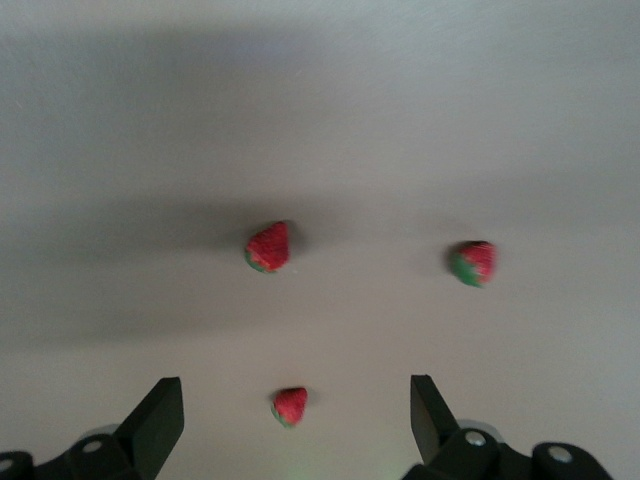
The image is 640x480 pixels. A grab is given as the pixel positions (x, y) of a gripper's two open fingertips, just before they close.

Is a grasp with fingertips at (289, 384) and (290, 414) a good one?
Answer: Yes

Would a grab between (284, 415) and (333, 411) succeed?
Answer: No

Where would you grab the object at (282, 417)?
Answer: [[262, 397], [314, 396]]

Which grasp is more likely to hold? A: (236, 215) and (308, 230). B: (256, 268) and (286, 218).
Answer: B

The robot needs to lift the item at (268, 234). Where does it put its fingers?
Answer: [[233, 239], [303, 251]]

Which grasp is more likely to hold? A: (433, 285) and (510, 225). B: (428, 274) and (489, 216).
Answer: A

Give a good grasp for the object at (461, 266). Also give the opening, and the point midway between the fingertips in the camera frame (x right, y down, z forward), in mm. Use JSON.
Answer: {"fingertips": [[441, 276], [504, 238]], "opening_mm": 56, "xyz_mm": [119, 13, 306]}

